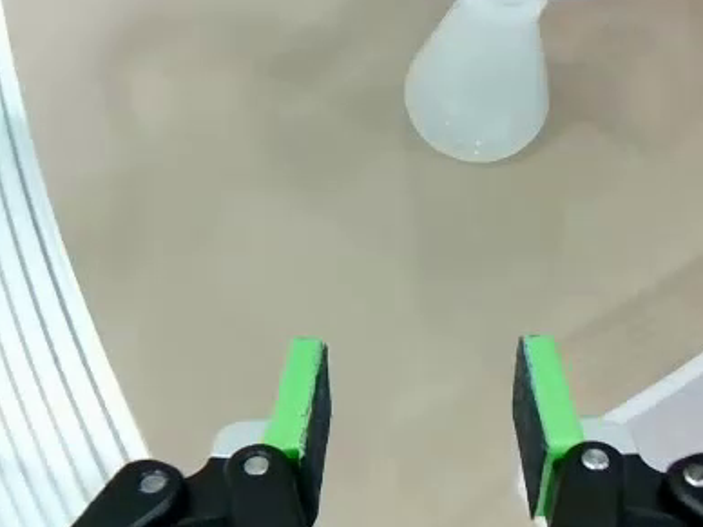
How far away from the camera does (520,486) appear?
1.370ft

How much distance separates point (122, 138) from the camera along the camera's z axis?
0.487m

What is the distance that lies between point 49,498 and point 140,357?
0.262m

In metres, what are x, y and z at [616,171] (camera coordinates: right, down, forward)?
(0.194, -0.066, 0.451)

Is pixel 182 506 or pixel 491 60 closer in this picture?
pixel 182 506

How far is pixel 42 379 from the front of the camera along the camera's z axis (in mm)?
607

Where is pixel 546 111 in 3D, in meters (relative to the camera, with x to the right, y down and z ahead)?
(0.137, -0.107, 0.441)

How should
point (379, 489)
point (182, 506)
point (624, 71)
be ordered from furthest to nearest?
point (624, 71)
point (379, 489)
point (182, 506)

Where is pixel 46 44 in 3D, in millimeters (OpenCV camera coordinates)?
(-269, -185, 508)

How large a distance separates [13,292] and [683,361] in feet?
2.041

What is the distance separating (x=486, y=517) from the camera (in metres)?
0.416

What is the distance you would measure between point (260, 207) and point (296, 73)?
0.352 ft

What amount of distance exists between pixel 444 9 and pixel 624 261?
23.7cm

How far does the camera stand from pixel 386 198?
461 millimetres

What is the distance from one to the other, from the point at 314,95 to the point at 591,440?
40.7 cm

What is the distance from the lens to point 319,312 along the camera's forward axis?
451 mm

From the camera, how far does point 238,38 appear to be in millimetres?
492

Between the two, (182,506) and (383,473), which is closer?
(182,506)

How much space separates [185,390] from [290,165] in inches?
7.00

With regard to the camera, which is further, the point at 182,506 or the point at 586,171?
the point at 586,171

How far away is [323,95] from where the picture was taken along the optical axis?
478mm

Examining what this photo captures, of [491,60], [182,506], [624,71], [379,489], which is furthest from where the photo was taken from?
[624,71]

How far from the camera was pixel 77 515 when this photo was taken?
583mm
